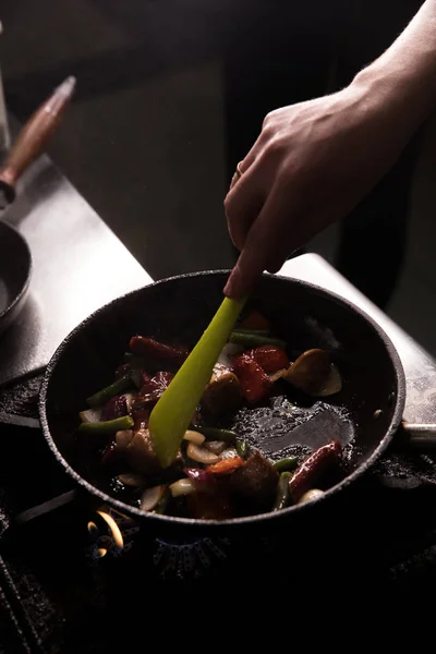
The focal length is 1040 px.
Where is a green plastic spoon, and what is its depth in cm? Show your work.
Position in the image: (190, 383)
Opposite edges: (157, 455), (233, 300)
Size in the image = √((233 − 157)² + (455 − 300)²) = 173 px
Physical size ≈ 13.0 cm
Distance = focal length × physical size ÷ size in the image = 1040 × 13.0 ÷ 173 = 78.2 cm
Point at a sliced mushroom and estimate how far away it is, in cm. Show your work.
Position in the image: (314, 374)
Opposite edges: (291, 365), (341, 385)
Size in the image = √((341 − 291)² + (385 − 365)²) = 54 px
Physical size ≈ 4.4 cm
Distance = focal length × physical size ÷ size in the image = 1040 × 4.4 ÷ 54 = 84.7 cm
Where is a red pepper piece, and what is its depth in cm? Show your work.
Position in the image: (314, 469)
Opposite edges: (290, 493), (339, 443)
Size in the image = √((339 − 290)² + (493 − 443)²) = 70 px
Physical size ≈ 5.1 cm
Distance = focal length × physical size ÷ size in the image = 1040 × 5.1 ÷ 70 = 75.8 cm
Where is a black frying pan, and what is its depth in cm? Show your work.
Position in the image: (258, 425)
Opposite edges: (46, 379), (402, 383)
Size in the image = √((402 − 46)² + (383 − 379)²) = 356 px
Physical size ≈ 28.7 cm
Distance = focal length × physical size ÷ size in the image = 1040 × 28.7 ÷ 356 = 83.8 cm
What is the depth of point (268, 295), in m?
0.88
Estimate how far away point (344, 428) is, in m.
0.83
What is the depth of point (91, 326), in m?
0.84
